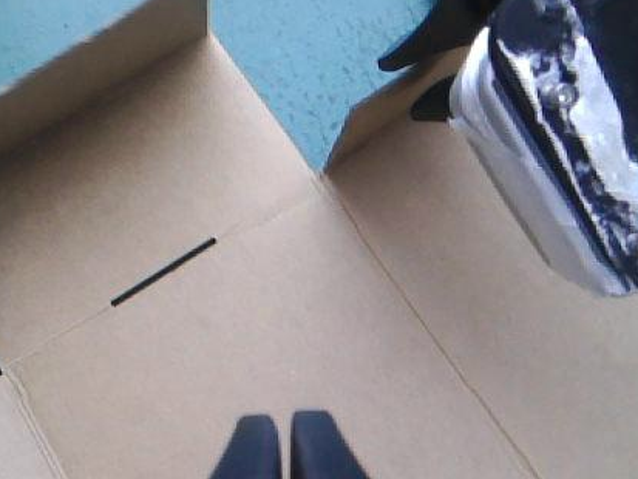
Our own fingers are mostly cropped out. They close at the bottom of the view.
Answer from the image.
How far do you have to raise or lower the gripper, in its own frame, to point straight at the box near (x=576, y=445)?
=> 12.3 centimetres down
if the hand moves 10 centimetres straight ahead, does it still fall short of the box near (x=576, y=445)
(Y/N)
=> Y
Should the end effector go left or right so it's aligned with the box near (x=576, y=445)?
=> right
